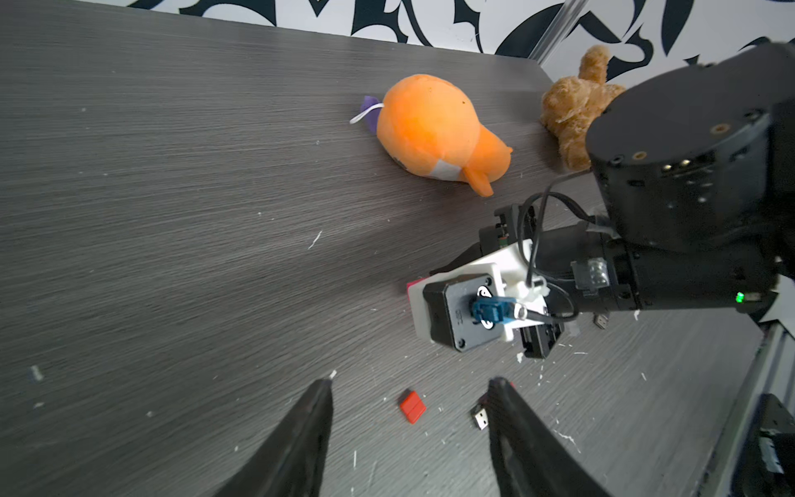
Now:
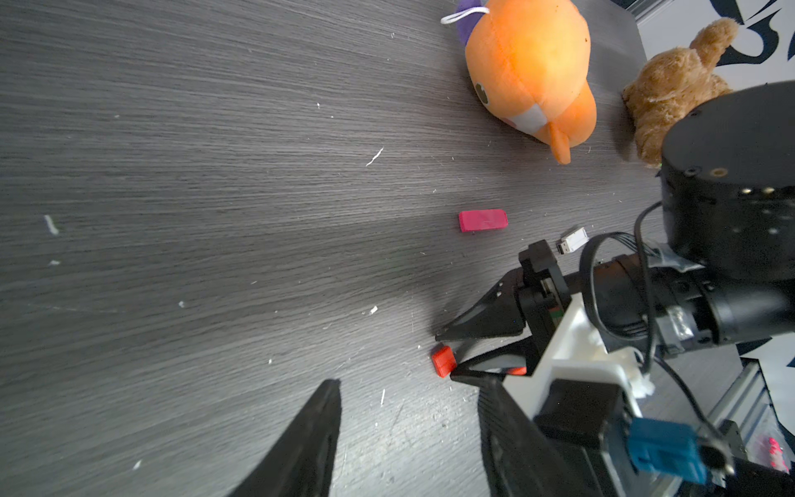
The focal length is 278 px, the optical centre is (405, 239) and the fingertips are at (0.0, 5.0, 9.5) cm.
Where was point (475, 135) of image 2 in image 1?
[406, 195]
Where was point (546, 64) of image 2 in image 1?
[434, 130]
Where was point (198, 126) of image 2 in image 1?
[158, 259]
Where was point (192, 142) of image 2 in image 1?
[154, 273]
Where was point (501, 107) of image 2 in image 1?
[416, 168]
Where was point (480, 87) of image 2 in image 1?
[396, 159]
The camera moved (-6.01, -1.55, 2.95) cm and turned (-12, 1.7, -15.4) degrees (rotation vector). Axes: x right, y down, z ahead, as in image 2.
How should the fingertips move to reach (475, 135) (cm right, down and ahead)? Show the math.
Same point in image 1: (406, 195)
Lens distortion: small
With the camera's turn undone = (406, 195) rotated by (12, -1.7, 15.4) degrees = (418, 134)
Parallax in x = 418 − 475 = -57 px
Pixels from centre = 418 − 405 = 13 px
Depth = (focal length × move right − pixels from centre × move ahead) ÷ parallax = (278 × (-6.01) − 13 × 2.95) ÷ (-57) = (-1670.78 − 38.35) ÷ (-57) = -1709.13 ÷ (-57) = 30.0 cm
Right of the camera ≈ 7.5 cm
Down from the camera ≈ -10.5 cm
Offset = (right, down, depth) − fingertips = (7.5, -10.5, 30.0) − (0.0, 5.0, 9.5) = (7.5, -15.5, 20.5) cm
Would closing now pinch that exact spot? no
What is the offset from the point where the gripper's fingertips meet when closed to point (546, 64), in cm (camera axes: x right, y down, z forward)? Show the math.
Same point in image 1: (434, 130)
Lens distortion: small
With the camera's turn undone = (434, 130) rotated by (12, -1.7, 15.4) degrees = (468, 69)
Parallax in x = 468 − 546 = -78 px
Pixels from centre = 468 − 405 = 63 px
Depth = (focal length × move right − pixels from centre × move ahead) ÷ parallax = (278 × (-6.01) − 63 × 2.95) ÷ (-78) = (-1670.78 − 185.85) ÷ (-78) = -1856.63 ÷ (-78) = 23.8 cm
Right of the camera ≈ 12.1 cm
Down from the camera ≈ -14.0 cm
Offset = (right, down, depth) − fingertips = (12.1, -14.0, 23.8) − (0.0, 5.0, 9.5) = (12.1, -19.0, 14.3) cm
Would closing now pinch that exact spot? no
